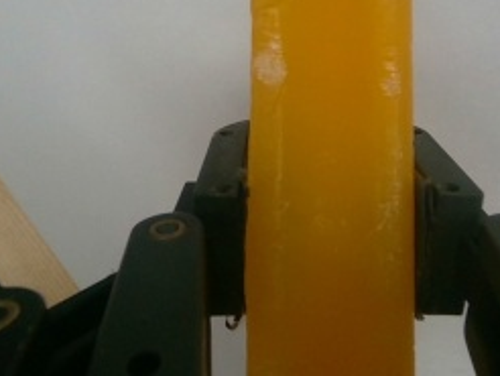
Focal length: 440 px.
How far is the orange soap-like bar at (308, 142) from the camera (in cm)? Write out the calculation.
True size: about 3.0 cm
Edges: (251, 142), (411, 142)
Size in the image = 411 - 251 = 160 px
Distance = focal length * true size / size in the image = 440 * 3.0 / 160 = 8.2 cm
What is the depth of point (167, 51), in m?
0.197
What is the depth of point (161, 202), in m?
0.184
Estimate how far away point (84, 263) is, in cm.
17.9
